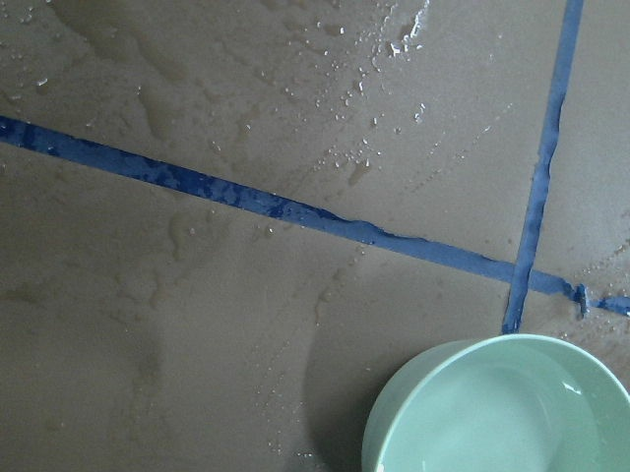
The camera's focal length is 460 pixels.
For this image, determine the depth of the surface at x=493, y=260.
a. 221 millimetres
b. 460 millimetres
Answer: a
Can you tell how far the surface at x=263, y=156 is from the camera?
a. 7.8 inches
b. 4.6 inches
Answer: a
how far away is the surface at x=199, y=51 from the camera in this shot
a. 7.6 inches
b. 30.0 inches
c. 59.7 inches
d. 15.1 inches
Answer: a
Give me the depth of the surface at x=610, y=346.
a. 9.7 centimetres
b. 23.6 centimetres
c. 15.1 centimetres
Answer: b
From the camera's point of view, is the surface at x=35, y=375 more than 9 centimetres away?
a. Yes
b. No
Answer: a
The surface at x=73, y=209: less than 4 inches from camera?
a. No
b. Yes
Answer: a
